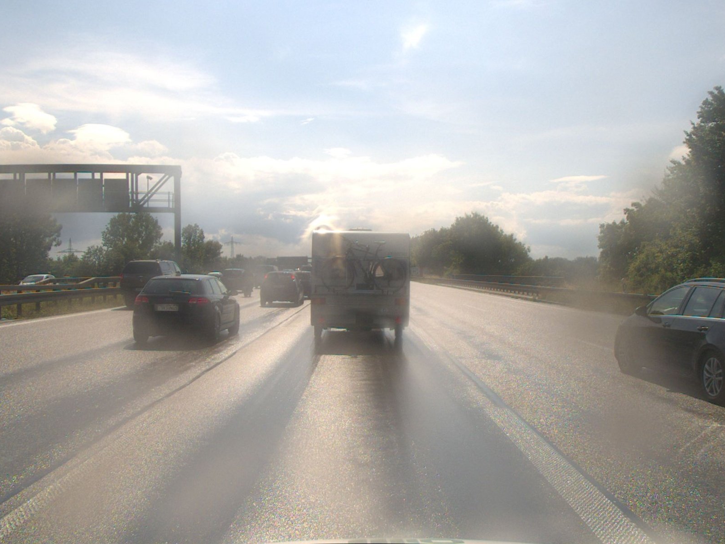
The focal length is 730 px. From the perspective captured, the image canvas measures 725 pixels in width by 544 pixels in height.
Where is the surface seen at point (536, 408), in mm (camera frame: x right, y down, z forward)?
(1947, 1457, 8196)

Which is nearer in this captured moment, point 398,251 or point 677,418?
point 677,418

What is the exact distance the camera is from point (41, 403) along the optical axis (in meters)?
8.55

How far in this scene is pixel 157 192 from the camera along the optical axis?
48434 mm

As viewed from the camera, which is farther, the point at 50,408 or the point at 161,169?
the point at 161,169

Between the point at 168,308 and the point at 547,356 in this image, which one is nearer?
the point at 547,356

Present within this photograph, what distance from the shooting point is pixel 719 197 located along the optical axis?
96.0 feet

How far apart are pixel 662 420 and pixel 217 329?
1002 centimetres

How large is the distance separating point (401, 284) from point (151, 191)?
116ft

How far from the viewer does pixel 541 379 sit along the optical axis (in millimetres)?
10377

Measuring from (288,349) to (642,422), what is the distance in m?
8.94

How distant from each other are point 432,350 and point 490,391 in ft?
15.1

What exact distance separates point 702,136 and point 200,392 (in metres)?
26.7

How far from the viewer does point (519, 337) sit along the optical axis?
17.2 metres

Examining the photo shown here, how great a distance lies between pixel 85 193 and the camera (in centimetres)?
4850

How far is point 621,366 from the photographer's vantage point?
11.9m

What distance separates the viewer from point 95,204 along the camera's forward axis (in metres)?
48.2

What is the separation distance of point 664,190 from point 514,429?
34076 mm

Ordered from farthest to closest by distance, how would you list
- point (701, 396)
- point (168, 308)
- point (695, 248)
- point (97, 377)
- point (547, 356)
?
point (695, 248), point (168, 308), point (547, 356), point (97, 377), point (701, 396)

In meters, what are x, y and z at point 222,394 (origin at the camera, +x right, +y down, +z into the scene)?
(-1.75, 1.45, 9.15)

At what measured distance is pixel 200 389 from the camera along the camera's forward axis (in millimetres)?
9391

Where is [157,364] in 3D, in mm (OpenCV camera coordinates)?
(-3265, 1408, 11709)

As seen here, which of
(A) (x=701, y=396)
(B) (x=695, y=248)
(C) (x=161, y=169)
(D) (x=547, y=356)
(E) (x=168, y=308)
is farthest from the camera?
(C) (x=161, y=169)
